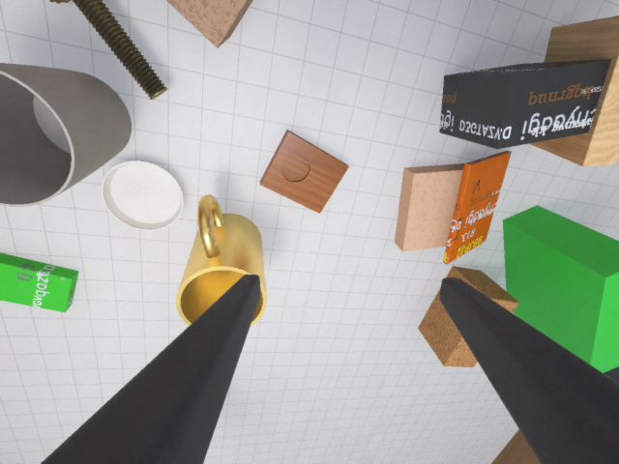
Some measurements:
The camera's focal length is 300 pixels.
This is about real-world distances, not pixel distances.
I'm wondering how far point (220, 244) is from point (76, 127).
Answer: 11.6 cm.
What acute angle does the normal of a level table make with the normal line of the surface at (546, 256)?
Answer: 90°.
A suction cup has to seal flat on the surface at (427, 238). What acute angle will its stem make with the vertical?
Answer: 0°.
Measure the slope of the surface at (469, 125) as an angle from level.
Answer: 90°.
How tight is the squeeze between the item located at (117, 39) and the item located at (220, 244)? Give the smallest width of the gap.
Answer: 7.8 cm.
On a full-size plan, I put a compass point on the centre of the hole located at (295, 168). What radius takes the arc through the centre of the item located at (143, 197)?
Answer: 13.7 cm.
